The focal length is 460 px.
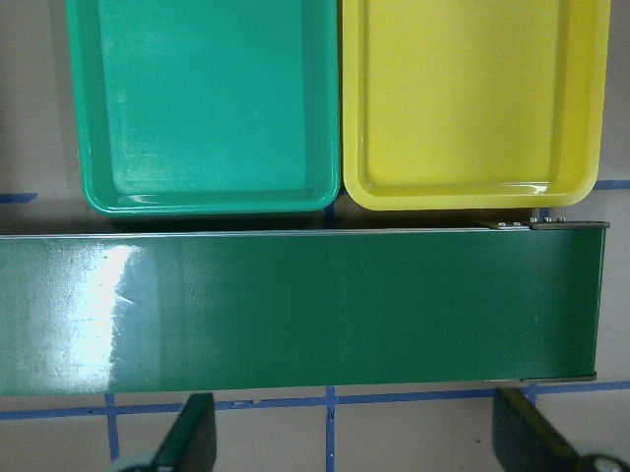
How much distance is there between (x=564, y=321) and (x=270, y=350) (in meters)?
0.286

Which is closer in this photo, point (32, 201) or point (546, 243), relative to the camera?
point (546, 243)

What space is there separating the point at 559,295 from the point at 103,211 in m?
0.449

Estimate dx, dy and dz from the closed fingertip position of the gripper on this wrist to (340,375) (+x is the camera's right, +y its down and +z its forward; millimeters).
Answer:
(10, 75, 278)

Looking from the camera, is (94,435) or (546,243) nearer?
(546,243)

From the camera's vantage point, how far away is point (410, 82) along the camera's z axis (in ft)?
1.537

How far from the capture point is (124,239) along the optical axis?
0.409 metres

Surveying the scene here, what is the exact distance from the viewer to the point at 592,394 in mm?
539

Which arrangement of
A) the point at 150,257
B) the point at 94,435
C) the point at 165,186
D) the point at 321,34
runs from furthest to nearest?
the point at 94,435 → the point at 165,186 → the point at 321,34 → the point at 150,257

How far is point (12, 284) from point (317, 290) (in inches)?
10.83

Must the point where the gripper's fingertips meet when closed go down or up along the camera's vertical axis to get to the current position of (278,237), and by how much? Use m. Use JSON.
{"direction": "up", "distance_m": 0.056}

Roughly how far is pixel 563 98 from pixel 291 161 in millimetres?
291

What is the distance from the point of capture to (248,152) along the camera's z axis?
0.470 metres

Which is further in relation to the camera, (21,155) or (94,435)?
(94,435)

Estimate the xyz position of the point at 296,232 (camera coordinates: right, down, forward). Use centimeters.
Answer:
(-1.9, -0.3, 41.9)

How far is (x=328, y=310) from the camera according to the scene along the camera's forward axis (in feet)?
1.407

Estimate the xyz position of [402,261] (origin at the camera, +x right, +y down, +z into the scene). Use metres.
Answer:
(0.079, 0.023, 0.426)

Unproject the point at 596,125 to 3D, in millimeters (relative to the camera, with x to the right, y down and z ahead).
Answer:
(280, -111, 458)

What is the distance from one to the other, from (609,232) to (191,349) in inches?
18.25

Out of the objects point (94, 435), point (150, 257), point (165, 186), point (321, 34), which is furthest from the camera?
point (94, 435)

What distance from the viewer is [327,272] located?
1.389 ft

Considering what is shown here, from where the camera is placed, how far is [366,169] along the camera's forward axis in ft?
1.568

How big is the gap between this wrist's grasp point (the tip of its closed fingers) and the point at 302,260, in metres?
0.264

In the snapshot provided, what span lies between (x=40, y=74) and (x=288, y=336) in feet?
1.160

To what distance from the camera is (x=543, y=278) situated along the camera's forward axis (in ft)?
1.431

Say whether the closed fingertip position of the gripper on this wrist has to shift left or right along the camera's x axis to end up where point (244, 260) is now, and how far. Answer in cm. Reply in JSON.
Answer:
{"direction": "left", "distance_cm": 7.8}

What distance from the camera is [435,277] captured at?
430mm
